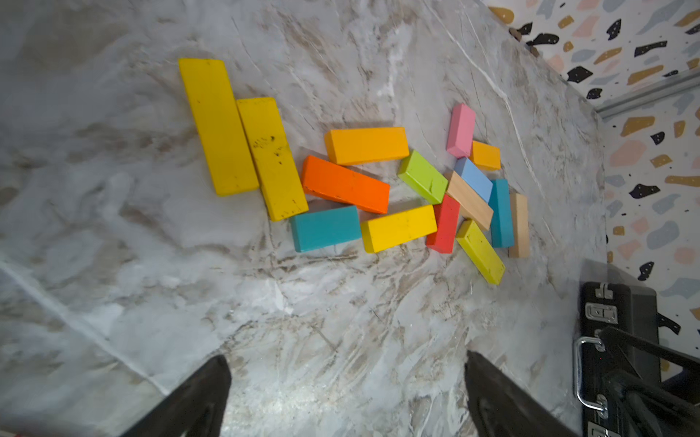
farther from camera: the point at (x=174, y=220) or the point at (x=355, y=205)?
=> the point at (x=355, y=205)
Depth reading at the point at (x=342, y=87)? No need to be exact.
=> 25 cm
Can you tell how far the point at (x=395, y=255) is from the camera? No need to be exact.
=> 27 cm
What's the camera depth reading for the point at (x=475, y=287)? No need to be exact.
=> 33 cm
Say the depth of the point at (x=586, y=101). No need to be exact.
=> 55 cm
